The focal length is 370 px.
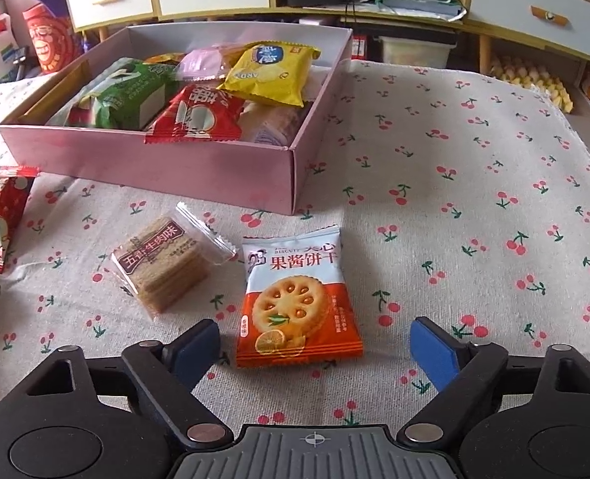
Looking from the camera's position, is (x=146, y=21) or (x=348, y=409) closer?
(x=348, y=409)

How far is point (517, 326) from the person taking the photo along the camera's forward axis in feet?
0.492

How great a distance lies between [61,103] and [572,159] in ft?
1.382

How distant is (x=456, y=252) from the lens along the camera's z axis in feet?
0.596

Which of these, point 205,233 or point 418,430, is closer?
point 418,430

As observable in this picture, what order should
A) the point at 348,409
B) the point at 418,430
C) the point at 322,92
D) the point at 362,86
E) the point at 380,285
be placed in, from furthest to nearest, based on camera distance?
the point at 362,86, the point at 322,92, the point at 380,285, the point at 348,409, the point at 418,430

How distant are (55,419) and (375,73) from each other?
0.347 metres

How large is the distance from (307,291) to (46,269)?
0.156 m

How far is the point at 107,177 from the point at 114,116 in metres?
0.041

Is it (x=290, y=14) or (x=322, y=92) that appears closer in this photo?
(x=322, y=92)

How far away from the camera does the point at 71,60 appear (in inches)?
47.09

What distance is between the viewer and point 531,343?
143 mm

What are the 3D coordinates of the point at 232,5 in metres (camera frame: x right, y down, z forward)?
(-0.192, -0.674, 0.913)

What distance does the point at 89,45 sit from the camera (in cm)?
111.8

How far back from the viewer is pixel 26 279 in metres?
0.179

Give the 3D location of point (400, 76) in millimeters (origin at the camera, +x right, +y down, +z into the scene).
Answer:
(97, -153, 314)

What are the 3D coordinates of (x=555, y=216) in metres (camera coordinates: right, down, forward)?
(0.160, -0.014, 0.188)

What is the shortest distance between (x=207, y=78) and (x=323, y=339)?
20.6 cm

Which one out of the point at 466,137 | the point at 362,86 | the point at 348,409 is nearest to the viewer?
the point at 348,409

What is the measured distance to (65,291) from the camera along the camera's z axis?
17.5 cm

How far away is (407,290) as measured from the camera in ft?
0.554

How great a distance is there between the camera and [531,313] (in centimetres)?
15.3

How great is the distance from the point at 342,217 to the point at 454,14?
0.898 metres
